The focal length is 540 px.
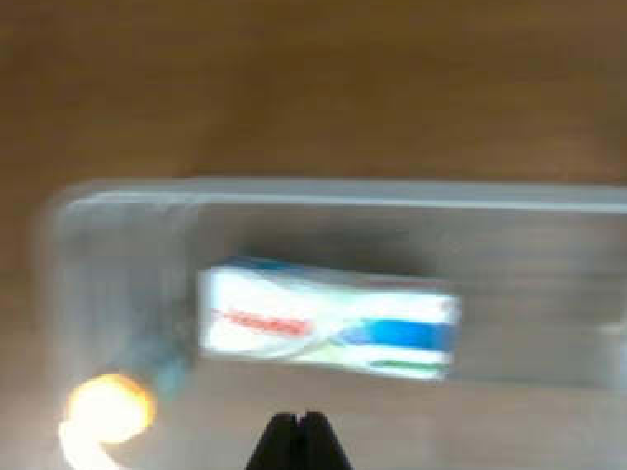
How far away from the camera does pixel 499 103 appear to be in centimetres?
26.6

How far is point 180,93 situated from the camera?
0.286 meters

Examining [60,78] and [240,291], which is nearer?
[240,291]

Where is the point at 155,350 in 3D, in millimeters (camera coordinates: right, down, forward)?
(-96, 70, 322)

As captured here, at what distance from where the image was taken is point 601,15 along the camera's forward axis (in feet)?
0.828

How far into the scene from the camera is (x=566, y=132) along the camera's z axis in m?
0.265

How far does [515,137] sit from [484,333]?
10.5cm

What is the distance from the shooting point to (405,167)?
10.98 inches

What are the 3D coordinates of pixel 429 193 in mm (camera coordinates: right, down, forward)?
(60, -21, 280)

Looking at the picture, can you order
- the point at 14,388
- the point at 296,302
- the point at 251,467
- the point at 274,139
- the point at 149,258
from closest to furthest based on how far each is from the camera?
the point at 251,467 → the point at 296,302 → the point at 274,139 → the point at 149,258 → the point at 14,388

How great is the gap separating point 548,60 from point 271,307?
18.0cm

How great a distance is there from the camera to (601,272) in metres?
0.277

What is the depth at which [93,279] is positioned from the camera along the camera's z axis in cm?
31.7

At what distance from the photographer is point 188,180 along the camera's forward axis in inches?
11.65

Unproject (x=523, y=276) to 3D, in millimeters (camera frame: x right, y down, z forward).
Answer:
(110, 22, 283)

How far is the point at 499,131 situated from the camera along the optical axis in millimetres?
269

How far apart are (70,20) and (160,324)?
17.5 cm

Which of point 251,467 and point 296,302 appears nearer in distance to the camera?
point 251,467

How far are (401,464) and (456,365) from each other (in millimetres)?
73

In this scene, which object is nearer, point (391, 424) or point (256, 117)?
point (256, 117)

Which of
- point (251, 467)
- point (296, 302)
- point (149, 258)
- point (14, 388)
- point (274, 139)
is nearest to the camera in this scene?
point (251, 467)

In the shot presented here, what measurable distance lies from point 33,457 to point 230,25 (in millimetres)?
306

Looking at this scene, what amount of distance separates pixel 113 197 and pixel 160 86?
0.225 feet
